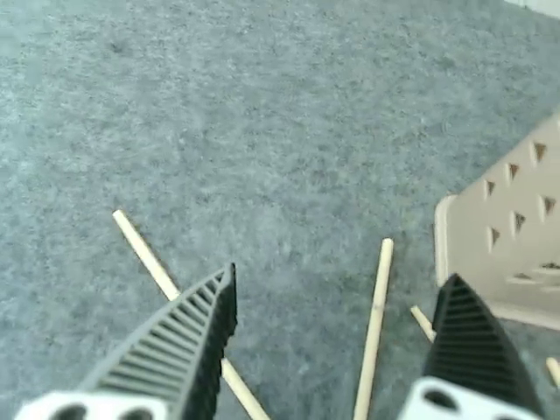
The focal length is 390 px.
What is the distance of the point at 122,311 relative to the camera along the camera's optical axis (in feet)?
0.60

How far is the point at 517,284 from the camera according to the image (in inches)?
6.71

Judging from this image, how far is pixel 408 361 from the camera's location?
190 mm

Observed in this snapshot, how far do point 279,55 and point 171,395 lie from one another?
0.24 meters

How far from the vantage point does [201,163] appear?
223 millimetres

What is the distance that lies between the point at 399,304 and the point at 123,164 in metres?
0.16

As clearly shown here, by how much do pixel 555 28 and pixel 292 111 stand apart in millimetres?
253

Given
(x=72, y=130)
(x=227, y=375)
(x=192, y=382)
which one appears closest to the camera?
(x=192, y=382)

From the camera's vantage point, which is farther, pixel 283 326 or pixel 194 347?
pixel 283 326

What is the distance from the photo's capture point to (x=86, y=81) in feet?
0.79

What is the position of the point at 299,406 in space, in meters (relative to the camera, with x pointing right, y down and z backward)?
(0.009, 0.086, -0.175)

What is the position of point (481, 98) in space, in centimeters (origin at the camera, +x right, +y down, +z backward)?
(14.2, -7.9, -27.8)

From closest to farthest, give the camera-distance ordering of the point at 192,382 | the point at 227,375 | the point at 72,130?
the point at 192,382 → the point at 227,375 → the point at 72,130

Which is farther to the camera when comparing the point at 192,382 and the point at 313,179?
the point at 313,179

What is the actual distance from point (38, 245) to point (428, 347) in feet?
0.64

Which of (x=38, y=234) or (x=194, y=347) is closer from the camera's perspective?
(x=194, y=347)

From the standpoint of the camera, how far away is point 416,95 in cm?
27.1

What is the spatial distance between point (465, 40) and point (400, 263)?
0.20 meters

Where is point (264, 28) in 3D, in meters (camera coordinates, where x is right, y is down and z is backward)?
(-0.010, -0.132, -0.285)

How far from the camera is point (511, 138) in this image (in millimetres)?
264

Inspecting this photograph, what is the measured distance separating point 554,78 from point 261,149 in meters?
0.24

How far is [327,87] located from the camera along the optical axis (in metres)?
0.26

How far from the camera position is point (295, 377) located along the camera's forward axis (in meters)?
0.18
